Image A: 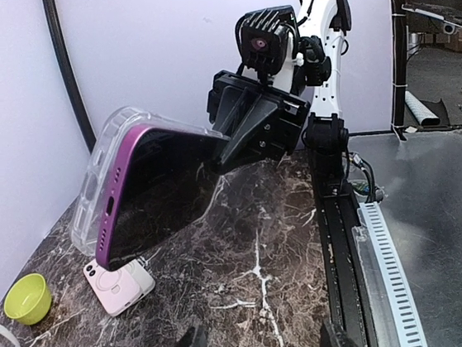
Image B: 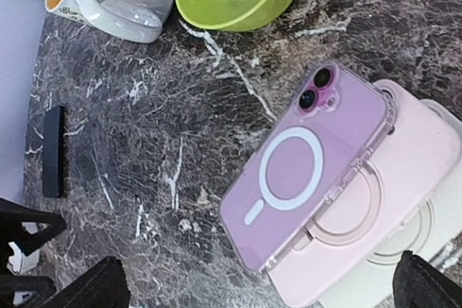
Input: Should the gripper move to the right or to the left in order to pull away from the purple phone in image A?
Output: right
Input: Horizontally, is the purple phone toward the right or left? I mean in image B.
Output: right
